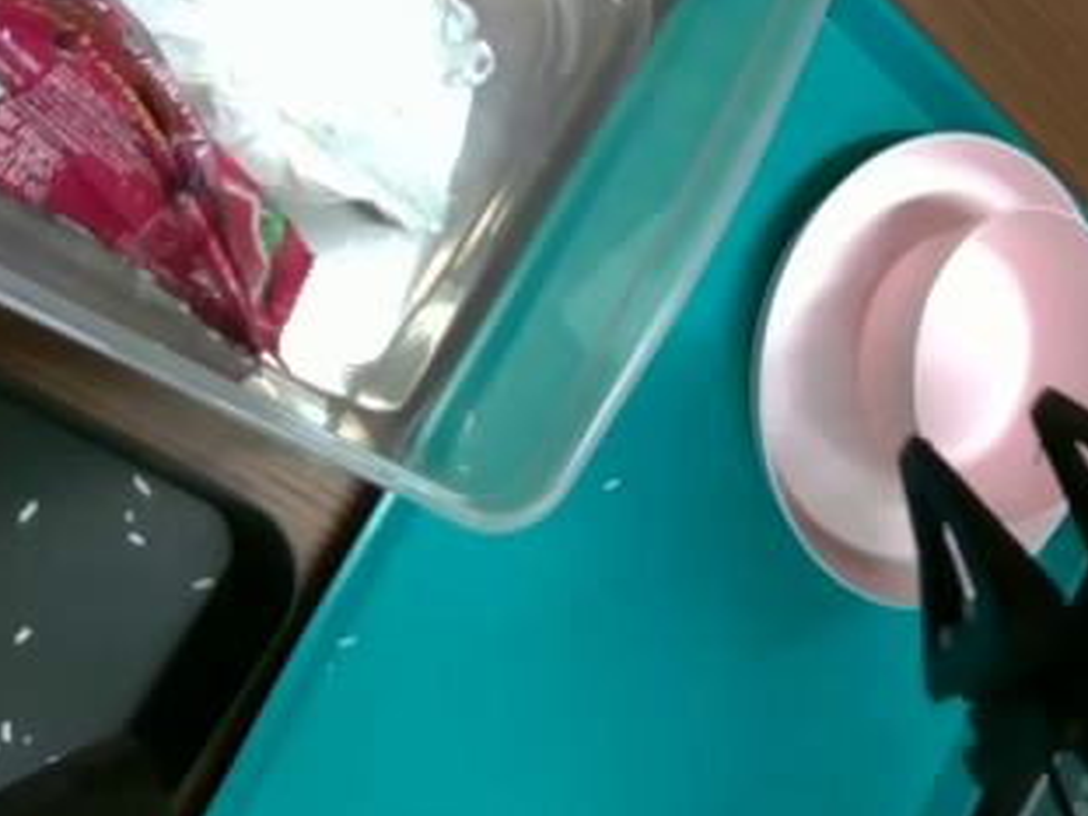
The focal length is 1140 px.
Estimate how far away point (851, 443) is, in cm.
43.1
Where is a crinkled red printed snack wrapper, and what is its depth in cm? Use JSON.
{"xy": [15, 64], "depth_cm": 24.8}
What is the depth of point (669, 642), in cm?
41.7
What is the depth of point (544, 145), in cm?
36.2
